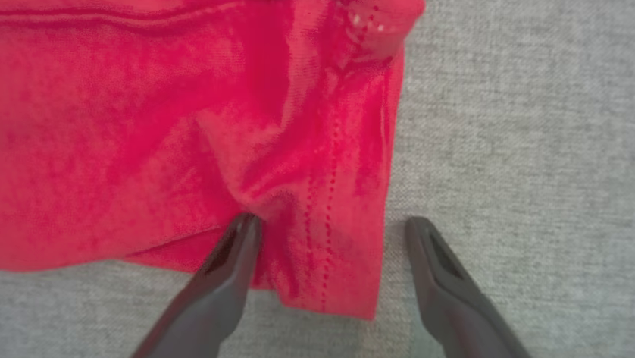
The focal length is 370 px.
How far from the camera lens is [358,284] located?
9.3 cm

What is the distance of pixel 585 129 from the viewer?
0.098 m

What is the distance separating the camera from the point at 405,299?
10.0cm

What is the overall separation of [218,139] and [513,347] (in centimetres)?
7.5

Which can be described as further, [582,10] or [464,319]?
[582,10]

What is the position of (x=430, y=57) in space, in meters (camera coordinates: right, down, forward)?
(0.030, -0.032, 0.098)

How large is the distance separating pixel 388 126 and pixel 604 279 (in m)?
0.072

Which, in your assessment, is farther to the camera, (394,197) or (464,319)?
(394,197)

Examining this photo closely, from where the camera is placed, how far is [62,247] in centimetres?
10.0

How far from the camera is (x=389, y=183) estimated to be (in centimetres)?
9.9

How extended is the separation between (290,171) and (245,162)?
0.43 inches

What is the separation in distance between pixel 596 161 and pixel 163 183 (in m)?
0.114

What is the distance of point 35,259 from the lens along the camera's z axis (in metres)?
0.100

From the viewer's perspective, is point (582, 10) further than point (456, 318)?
Yes

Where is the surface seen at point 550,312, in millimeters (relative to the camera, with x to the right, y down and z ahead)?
(63, 36, 98)

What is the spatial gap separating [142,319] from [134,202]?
0.034 metres

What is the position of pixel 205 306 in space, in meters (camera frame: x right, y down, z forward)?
(-0.022, 0.025, 0.073)

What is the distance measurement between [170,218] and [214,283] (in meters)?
0.029

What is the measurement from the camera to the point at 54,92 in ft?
0.320

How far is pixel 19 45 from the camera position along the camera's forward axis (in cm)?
9.8

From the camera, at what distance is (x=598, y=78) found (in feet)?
0.321
